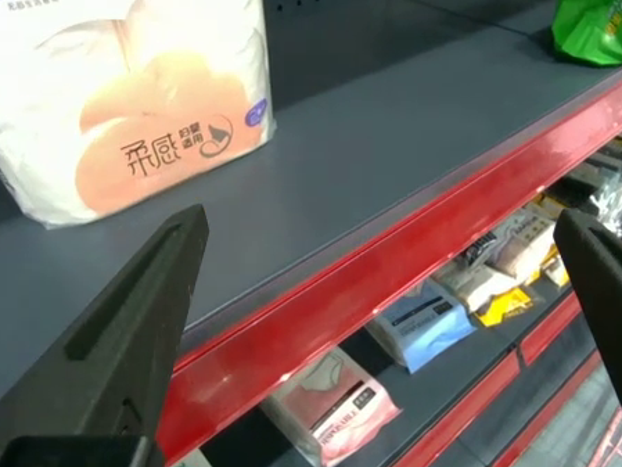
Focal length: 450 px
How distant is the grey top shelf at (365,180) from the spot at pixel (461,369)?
45.8 cm.
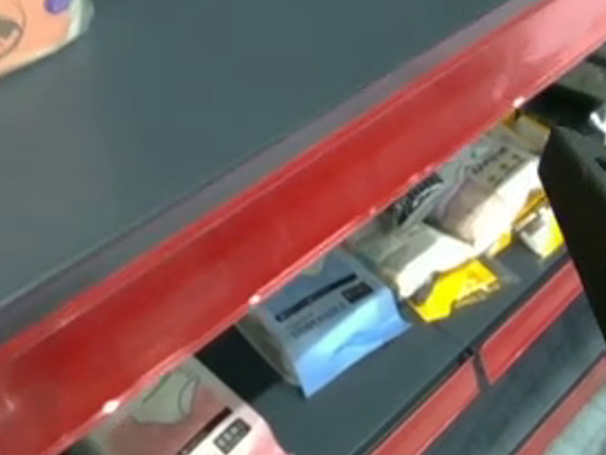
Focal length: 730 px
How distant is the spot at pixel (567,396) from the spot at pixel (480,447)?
16.1 cm.
